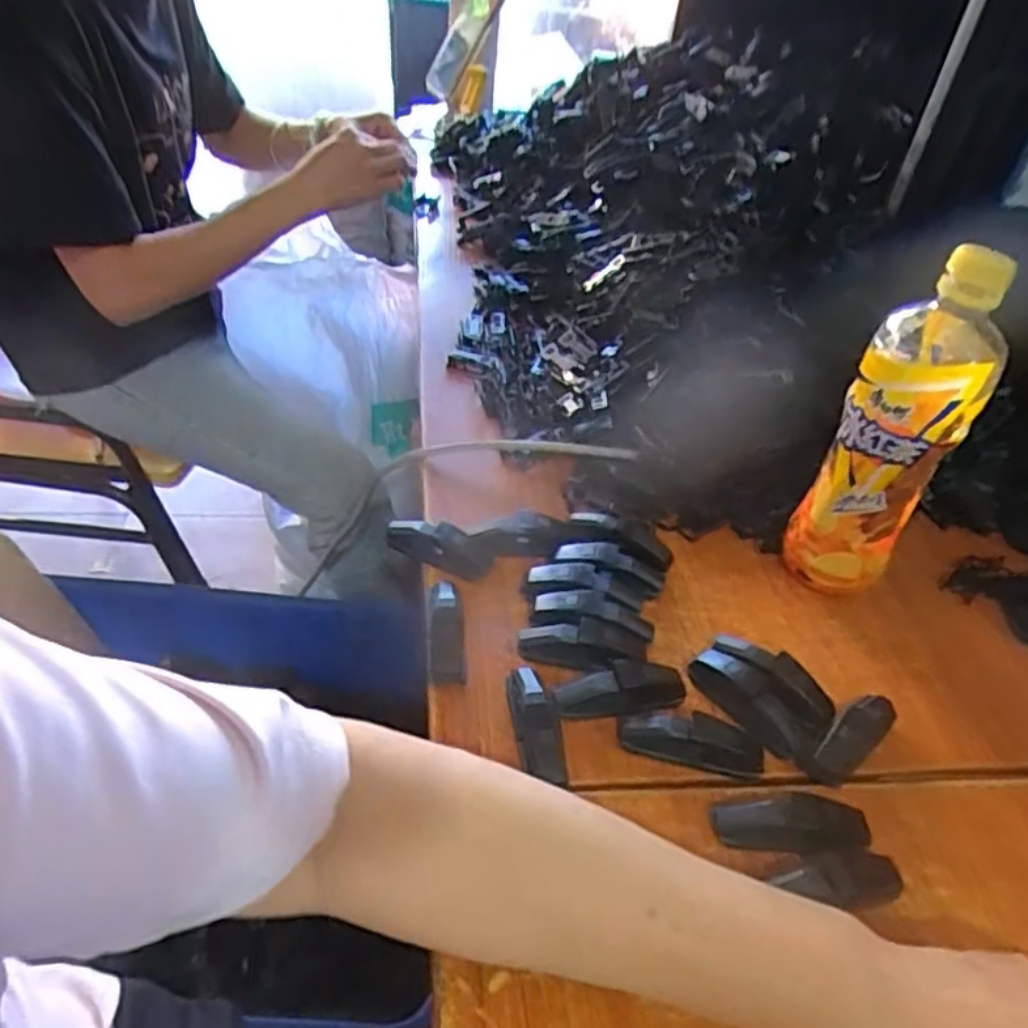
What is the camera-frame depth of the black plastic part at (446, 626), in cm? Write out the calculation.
Edges: (443, 580), (447, 685)
Actual size across the line of sight: about 6.0 cm
Size in the image = sqrt((447 - 443)^2 + (685 - 580)^2) = 105 px
Focal length: about 780 px
Distance from the camera = focal length * actual size / size in the image = 780 * 6.0 / 105 = 44.6 cm
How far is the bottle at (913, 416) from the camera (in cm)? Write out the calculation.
Edges: (1002, 253), (801, 580)
Actual size across the line of sight: about 22.9 cm
Size in the image = sqrt((1002 - 801)^2 + (580 - 253)^2) = 384 px
Distance from the camera = focal length * actual size / size in the image = 780 * 22.9 / 384 = 46.5 cm
